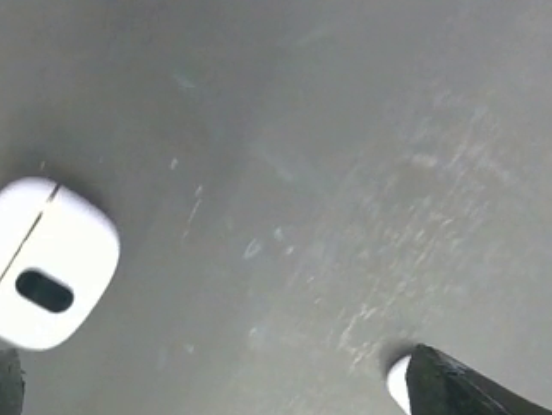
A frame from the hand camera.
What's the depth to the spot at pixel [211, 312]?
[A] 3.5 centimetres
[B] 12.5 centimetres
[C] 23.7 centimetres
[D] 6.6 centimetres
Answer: [C] 23.7 centimetres
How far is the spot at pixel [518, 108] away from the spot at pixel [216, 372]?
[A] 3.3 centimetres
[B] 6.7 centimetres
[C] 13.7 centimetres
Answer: [C] 13.7 centimetres
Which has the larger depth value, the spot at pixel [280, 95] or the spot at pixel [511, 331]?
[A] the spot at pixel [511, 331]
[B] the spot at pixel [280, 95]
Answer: [A] the spot at pixel [511, 331]
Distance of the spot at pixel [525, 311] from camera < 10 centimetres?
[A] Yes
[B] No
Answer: [B] No
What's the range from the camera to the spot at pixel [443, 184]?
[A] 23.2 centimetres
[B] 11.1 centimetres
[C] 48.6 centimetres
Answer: [A] 23.2 centimetres
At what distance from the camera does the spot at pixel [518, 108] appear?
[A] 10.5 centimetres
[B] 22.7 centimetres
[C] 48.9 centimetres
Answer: [B] 22.7 centimetres
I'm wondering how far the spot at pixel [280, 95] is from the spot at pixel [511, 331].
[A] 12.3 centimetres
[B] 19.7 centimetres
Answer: [A] 12.3 centimetres
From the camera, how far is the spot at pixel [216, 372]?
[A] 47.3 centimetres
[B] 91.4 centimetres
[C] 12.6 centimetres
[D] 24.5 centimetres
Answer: [D] 24.5 centimetres
